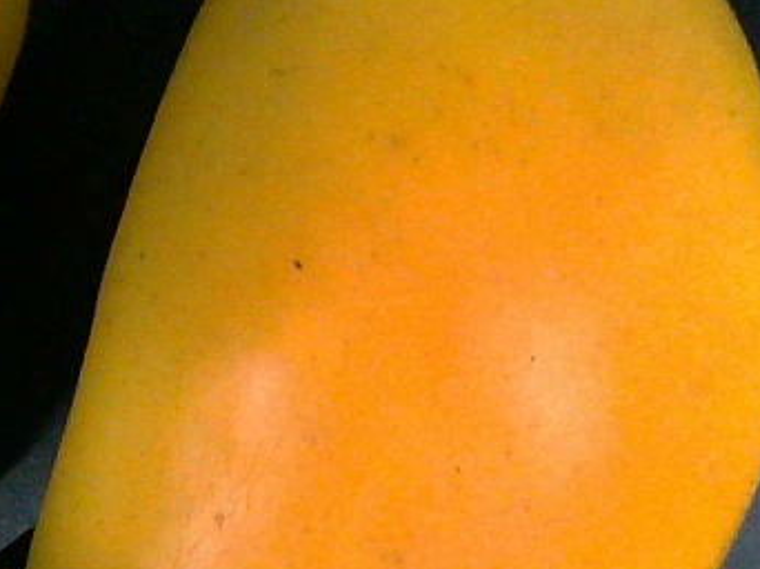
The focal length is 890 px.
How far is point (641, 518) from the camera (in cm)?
6.8
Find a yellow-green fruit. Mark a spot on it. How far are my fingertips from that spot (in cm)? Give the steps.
Where the fingertips would meet: pixel (423, 563), depth ≈ 10.0 cm
Yellow-green fruit: pixel (430, 407), depth ≈ 6.5 cm
Ahead = object depth − fingertip depth = 6.5 − 10.0 = -3.5 cm
Right of the fingertips ≈ -0.2 cm
Down from the fingertips ≈ -1.9 cm
Total distance = √(ahead² + right² + down²) = √((-3.5)² + (-0.2)² + (-1.9)²) = 4.0 cm
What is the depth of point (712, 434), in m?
0.07
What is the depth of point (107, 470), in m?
0.07
